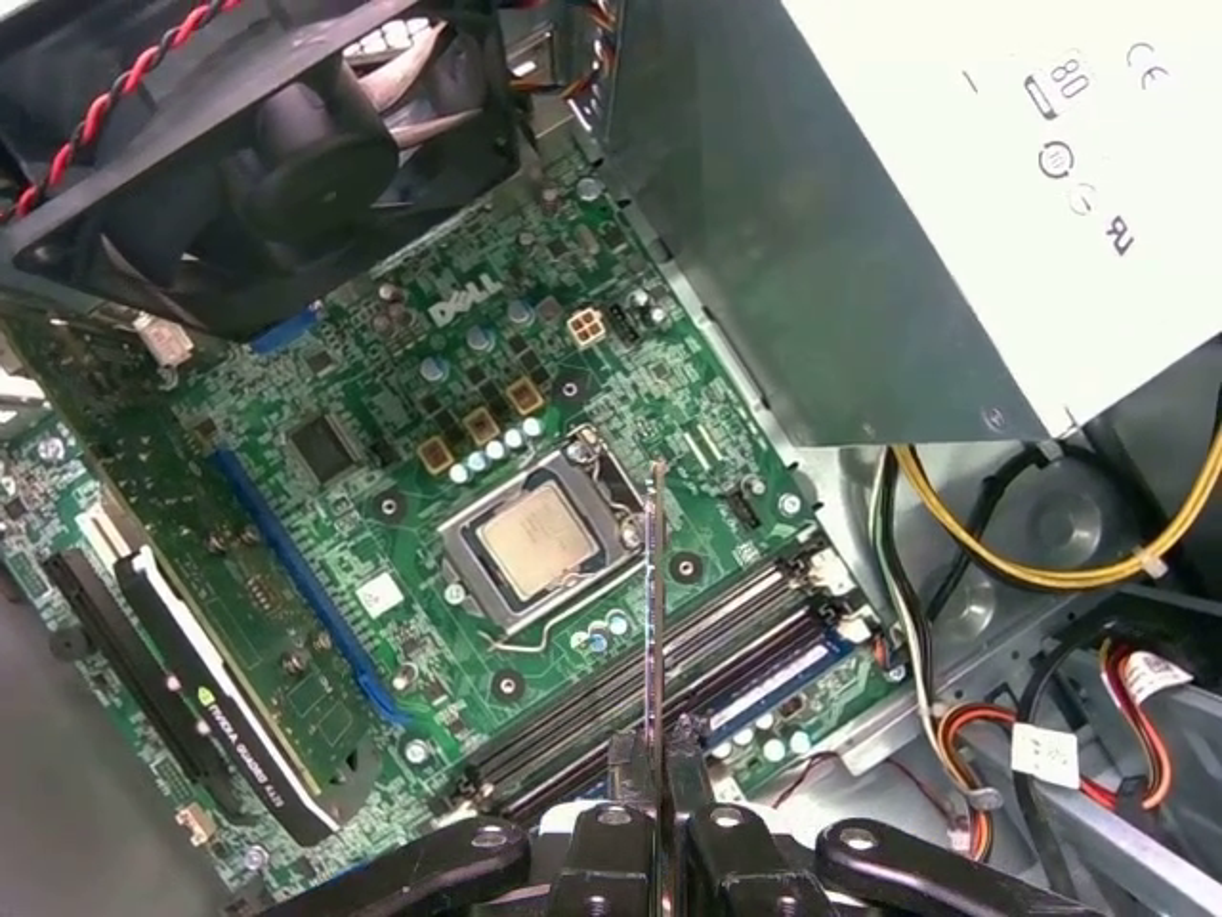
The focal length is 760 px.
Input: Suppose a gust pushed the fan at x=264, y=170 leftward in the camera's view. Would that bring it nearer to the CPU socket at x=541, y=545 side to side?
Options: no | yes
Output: no
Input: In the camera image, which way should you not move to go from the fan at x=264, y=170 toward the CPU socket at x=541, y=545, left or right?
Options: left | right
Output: left
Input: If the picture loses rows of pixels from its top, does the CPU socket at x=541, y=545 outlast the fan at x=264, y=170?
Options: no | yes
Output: yes
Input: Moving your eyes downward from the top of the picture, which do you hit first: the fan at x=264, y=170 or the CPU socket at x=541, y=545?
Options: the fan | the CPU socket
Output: the fan
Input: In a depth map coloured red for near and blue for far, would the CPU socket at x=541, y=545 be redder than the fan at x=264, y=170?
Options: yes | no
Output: no
